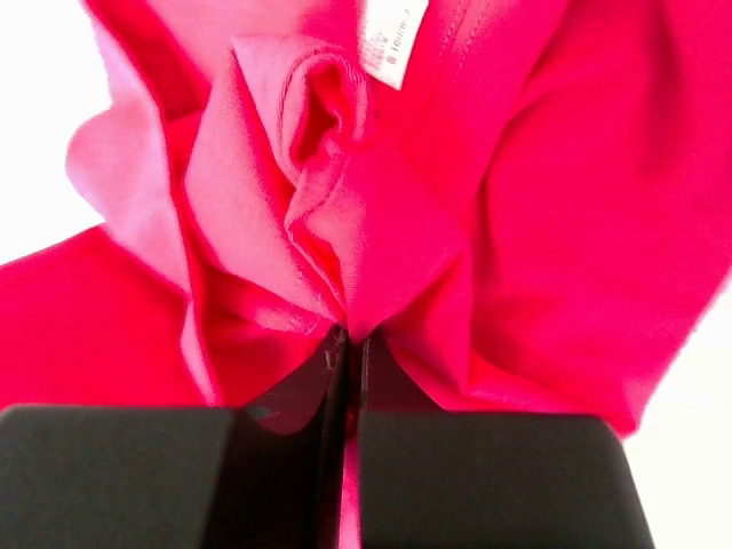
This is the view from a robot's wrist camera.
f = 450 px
If I'm looking through this camera, how far away is point 156,127? I need it in centimetres.
=> 14.1 centimeters
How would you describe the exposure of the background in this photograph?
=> The background is very bright and appears overexposed.
If you measured straight from the red t-shirt near 549,206 to point 77,97 with a ruler, what would you get? I need it in centimetres.
=> 20.7 centimeters
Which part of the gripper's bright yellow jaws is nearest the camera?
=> The jaws are black, not yellow.
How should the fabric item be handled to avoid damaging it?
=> Grip it gently, without tearing.
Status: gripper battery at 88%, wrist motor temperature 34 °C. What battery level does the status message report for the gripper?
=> The gripper battery is reported at 88%.
ok so the white label near 395,40 and point 543,329, which one is further away from the camera in this shot
=> point 543,329
